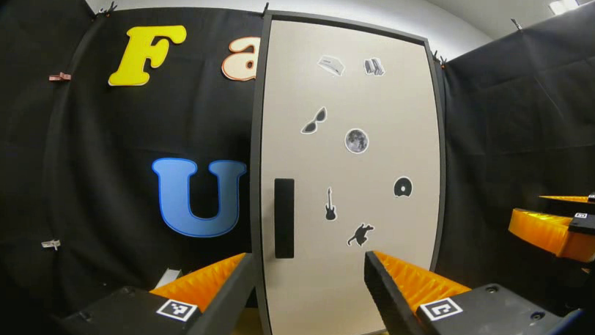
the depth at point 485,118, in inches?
31.6 in
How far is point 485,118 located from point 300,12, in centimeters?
96.3 cm
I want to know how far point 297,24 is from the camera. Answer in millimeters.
381 mm
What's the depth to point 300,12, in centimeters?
38.8 cm
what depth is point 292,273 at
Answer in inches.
14.9 in
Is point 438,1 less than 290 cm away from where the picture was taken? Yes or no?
yes
